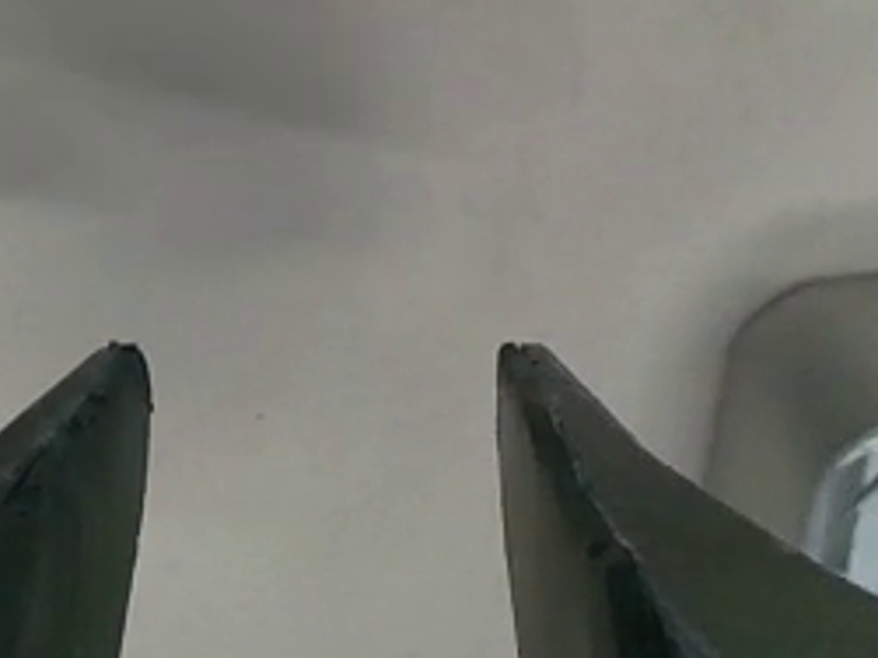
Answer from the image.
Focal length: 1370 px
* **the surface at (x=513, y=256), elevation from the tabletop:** 0 millimeters
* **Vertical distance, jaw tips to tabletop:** 34 millimeters
